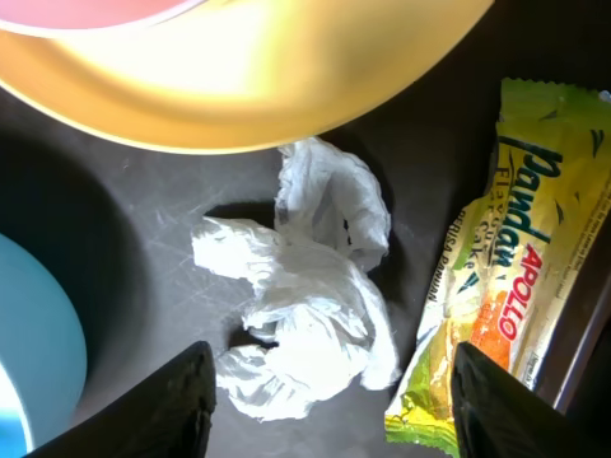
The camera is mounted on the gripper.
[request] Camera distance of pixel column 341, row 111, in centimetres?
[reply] 11.3cm.
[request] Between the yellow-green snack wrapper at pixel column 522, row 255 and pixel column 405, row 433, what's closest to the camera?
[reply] The yellow-green snack wrapper at pixel column 522, row 255.
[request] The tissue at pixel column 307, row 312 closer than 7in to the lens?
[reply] Yes.
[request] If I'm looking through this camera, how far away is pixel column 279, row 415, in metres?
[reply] 0.150m.
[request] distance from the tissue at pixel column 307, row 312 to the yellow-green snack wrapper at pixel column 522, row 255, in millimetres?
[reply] 69mm.
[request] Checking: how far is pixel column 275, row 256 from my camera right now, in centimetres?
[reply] 13.4cm.
